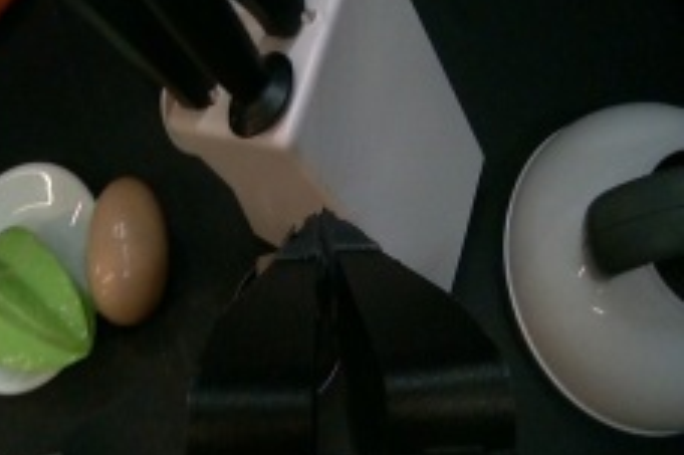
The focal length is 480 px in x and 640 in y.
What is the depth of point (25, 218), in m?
0.261
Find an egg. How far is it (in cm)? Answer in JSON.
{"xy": [128, 251], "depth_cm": 22.3}
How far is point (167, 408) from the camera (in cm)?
23.5
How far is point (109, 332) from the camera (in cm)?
24.7
